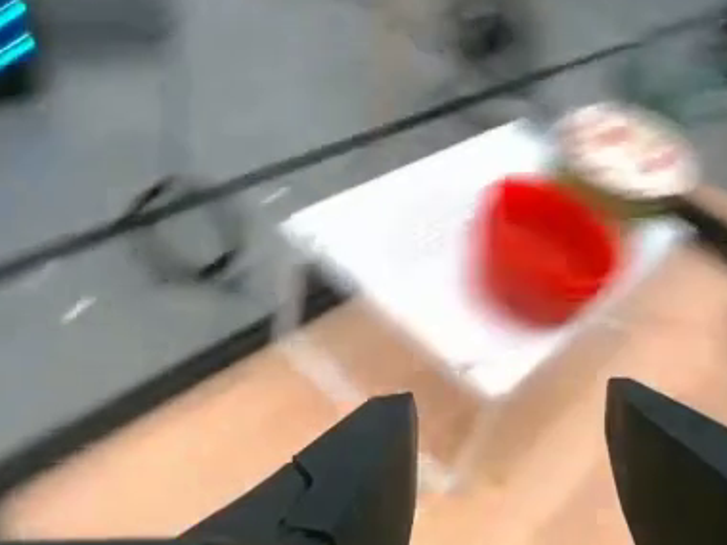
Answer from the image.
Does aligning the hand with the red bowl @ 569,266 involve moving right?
Yes.

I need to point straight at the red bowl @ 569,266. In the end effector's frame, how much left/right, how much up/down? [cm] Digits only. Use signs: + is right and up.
(9.3, -10.8)

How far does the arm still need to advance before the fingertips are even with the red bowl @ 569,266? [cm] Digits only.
42.2

